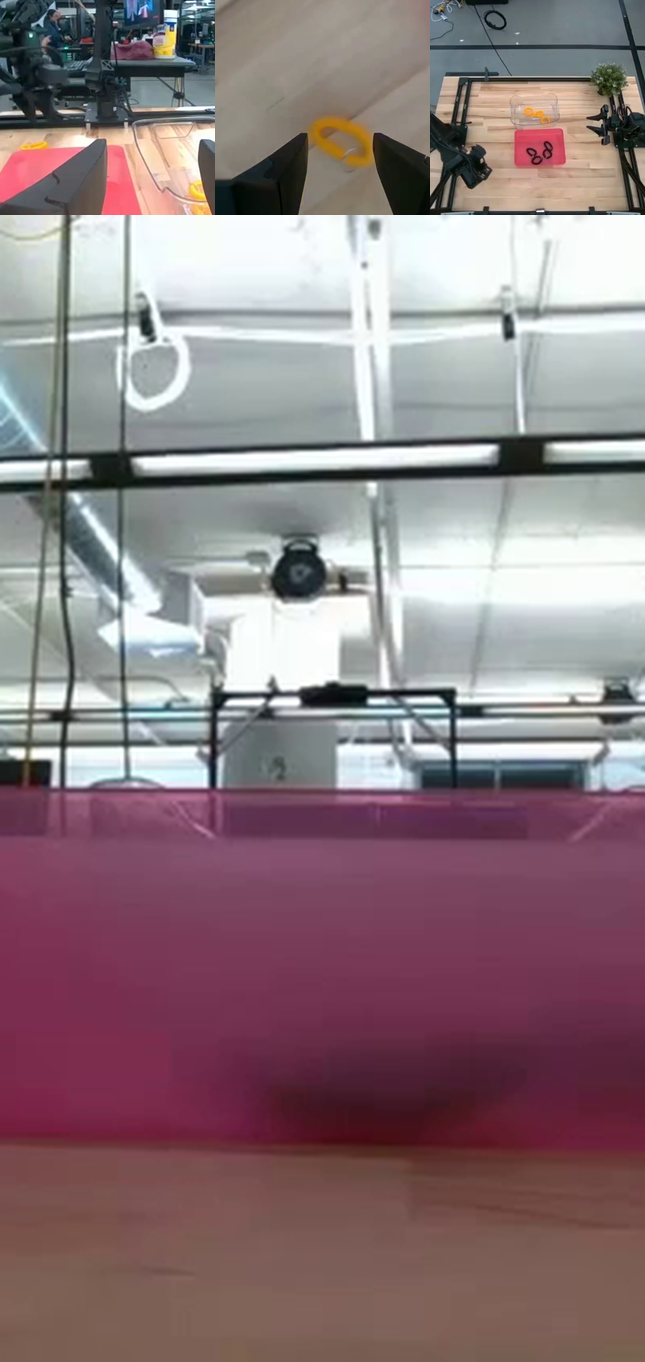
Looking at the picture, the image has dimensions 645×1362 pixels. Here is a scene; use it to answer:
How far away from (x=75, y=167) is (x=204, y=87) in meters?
5.151

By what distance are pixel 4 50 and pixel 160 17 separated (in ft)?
2.144

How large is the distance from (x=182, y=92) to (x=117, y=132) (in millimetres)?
829

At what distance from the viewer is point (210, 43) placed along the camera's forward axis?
508.8 centimetres

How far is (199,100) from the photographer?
13.239ft

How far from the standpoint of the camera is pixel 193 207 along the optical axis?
1.282 feet

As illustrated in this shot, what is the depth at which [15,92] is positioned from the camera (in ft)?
1.840

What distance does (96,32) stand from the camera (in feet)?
2.346

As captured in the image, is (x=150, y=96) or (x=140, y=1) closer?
(x=140, y=1)

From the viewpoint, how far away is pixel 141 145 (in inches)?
24.56

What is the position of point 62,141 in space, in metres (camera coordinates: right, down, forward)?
(-0.109, 0.083, 0.667)

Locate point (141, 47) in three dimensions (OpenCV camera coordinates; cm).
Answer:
(14.6, -26.0, 113.0)

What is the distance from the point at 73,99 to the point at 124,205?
0.760m

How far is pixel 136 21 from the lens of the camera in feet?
4.050

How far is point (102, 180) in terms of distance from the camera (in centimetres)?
9.1

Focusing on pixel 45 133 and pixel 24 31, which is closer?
pixel 24 31

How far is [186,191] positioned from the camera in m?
0.437

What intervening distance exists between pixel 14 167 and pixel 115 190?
17.0 cm

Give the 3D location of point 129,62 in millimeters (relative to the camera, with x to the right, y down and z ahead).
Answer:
(90, -180, 1056)

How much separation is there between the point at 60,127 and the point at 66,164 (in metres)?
0.688

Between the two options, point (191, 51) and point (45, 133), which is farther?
point (191, 51)

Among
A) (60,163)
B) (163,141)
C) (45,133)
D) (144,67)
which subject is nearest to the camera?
(60,163)

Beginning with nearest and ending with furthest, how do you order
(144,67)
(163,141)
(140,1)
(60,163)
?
1. (60,163)
2. (163,141)
3. (144,67)
4. (140,1)
